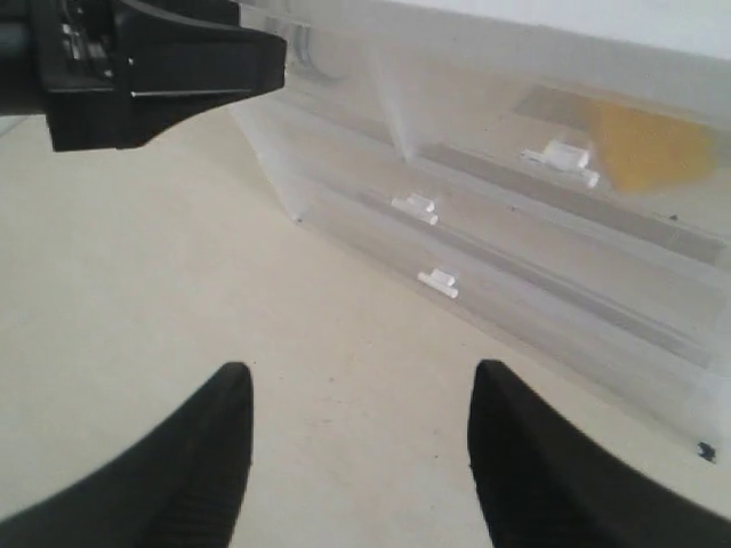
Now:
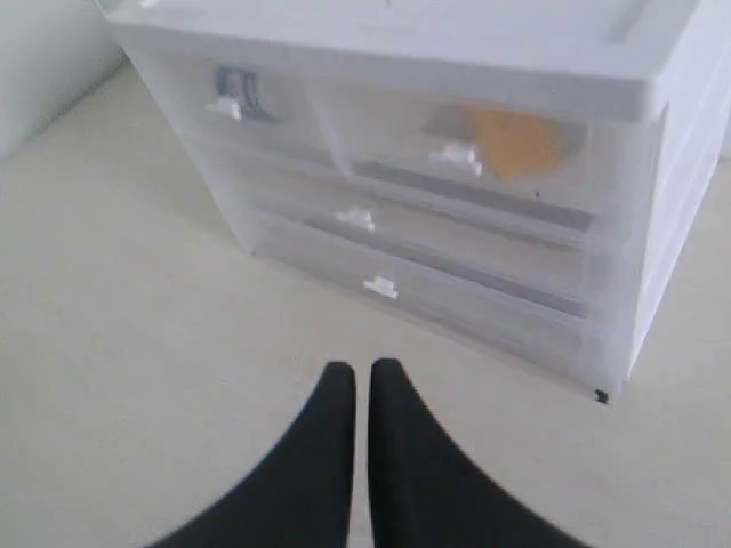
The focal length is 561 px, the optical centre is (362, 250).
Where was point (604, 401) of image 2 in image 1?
[710, 457]
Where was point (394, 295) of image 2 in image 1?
[454, 293]
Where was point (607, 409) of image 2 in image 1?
[712, 467]
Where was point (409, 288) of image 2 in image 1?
[474, 289]
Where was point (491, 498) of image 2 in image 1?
on the gripper
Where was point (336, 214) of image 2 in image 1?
[392, 199]
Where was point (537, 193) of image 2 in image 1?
[673, 216]
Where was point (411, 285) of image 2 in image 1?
[477, 287]
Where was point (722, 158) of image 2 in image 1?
out of view
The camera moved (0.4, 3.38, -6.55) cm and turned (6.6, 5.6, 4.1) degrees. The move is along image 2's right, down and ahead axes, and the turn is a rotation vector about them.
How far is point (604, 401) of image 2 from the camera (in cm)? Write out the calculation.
In image 1: (710, 457)
Lens distortion: small
Without the rotation = (710, 457) rotated by (-6.6, -5.6, -4.1) degrees = (668, 496)
Parallax in y = 496 - 401 = 95 px
Pixels from centre = 496 - 250 = 246 px
Depth = (focal length · move down - pixels from centre · move ahead) / parallax = (561 · 3.38 - 246 · (-6.55)) / 95 = (1896.18 - (-1611.3)) / 95 = 3507.48 / 95 = 36.9 cm
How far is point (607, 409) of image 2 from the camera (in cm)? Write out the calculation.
In image 1: (712, 467)
Lens distortion: small
Without the rotation = (712, 467) rotated by (-6.6, -5.6, -4.1) degrees = (671, 506)
Parallax in y = 506 - 409 = 97 px
Pixels from centre = 506 - 250 = 256 px
Depth = (focal length · move down - pixels from centre · move ahead) / parallax = (561 · 3.38 - 256 · (-6.55)) / 97 = (1896.18 - (-1676.8)) / 97 = 3572.98 / 97 = 36.8 cm
